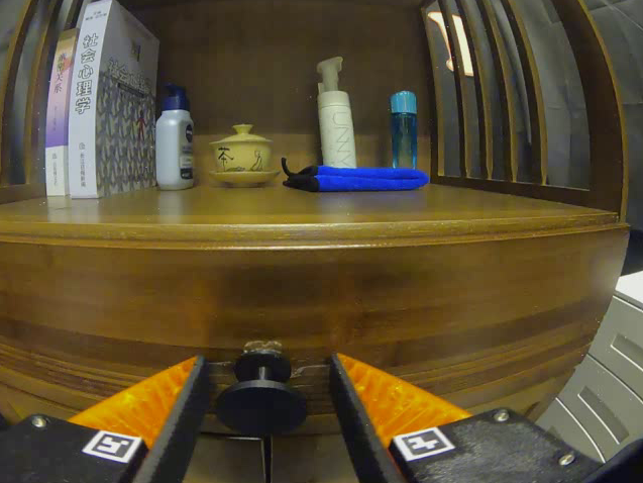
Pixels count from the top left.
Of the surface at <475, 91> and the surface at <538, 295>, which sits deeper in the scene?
Looks like the surface at <475, 91>.
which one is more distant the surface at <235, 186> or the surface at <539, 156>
I'd go with the surface at <235, 186>.
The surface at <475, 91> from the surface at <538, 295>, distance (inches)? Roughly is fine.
Roughly 12 inches.
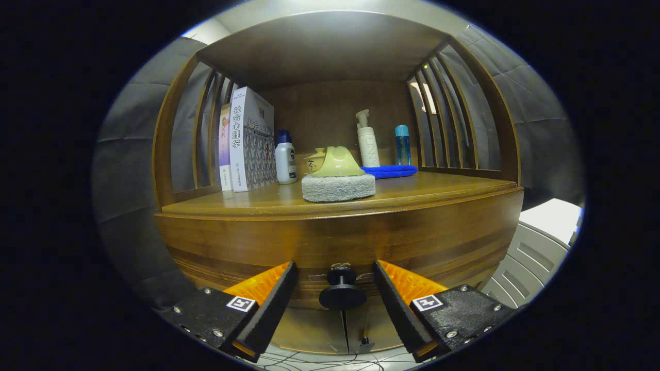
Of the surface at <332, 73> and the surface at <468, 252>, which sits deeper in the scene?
Looks like the surface at <332, 73>.
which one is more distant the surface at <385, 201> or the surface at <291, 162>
I'd go with the surface at <291, 162>.
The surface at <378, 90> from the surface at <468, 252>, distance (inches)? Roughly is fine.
Roughly 22 inches.
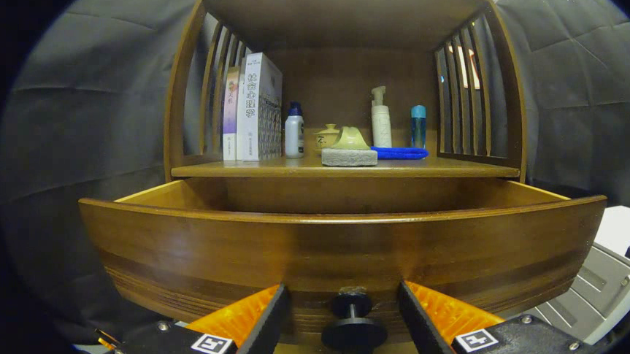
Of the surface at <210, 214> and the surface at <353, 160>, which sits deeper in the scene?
Looks like the surface at <353, 160>.
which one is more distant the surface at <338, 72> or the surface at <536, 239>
I'd go with the surface at <338, 72>.
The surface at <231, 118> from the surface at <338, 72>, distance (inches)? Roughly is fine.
Roughly 13 inches.
